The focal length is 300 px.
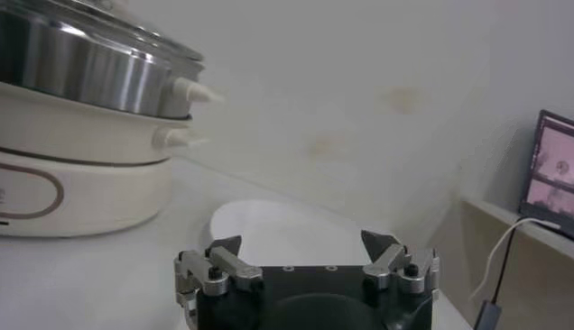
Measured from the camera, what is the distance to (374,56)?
28.67 inches

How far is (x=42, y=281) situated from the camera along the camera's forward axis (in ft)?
0.844

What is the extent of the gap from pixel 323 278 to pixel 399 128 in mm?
674

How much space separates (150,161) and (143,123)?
5.4 centimetres

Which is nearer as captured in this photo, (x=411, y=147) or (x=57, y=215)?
(x=57, y=215)

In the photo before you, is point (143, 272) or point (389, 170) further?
point (389, 170)

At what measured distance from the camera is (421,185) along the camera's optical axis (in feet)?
2.544

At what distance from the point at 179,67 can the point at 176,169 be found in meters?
0.355

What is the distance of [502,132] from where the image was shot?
2.498 feet

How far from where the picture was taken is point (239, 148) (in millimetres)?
752

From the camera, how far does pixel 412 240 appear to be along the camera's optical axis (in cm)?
79.3

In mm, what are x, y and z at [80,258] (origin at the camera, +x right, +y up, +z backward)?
(-210, -95, -299)

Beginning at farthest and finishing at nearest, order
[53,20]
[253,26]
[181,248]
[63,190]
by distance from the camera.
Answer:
[253,26]
[181,248]
[63,190]
[53,20]

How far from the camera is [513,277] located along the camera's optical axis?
759mm

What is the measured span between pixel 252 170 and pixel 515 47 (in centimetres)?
72.2

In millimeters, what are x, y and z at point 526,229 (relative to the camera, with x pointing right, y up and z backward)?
(451, -121, -548)

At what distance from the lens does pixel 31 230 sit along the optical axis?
11.29 inches

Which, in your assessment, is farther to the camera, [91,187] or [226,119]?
[226,119]

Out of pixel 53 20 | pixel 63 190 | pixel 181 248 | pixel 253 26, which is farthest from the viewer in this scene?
pixel 253 26

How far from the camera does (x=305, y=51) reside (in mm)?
726

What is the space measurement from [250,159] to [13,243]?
50.9 cm

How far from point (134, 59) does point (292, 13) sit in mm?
515

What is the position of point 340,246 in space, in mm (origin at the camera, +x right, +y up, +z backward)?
(97, -147, -533)
